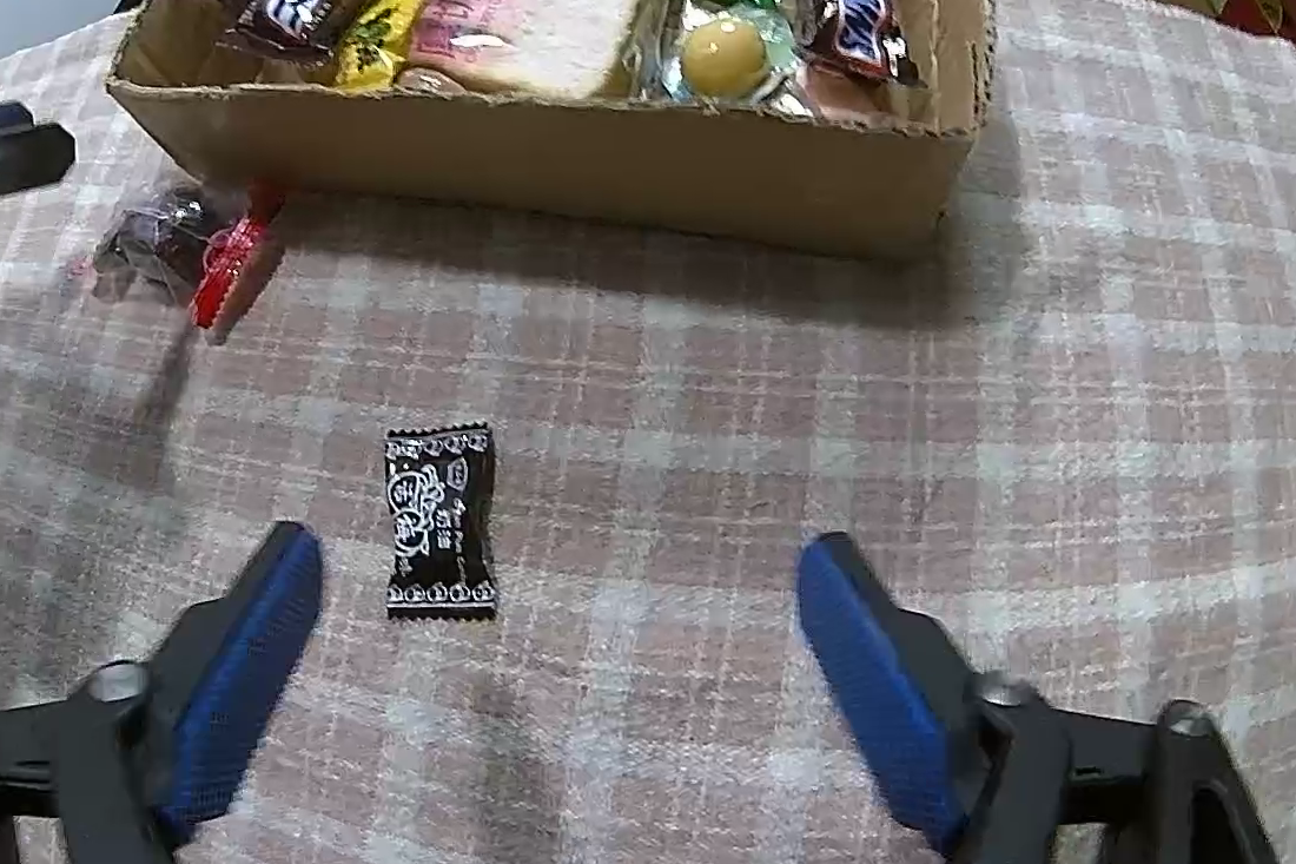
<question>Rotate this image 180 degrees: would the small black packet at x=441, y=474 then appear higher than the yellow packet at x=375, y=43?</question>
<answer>yes</answer>
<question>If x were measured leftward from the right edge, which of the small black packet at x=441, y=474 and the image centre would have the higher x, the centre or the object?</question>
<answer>the object</answer>
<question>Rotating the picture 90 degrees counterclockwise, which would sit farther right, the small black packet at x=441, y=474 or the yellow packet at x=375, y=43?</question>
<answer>the small black packet</answer>
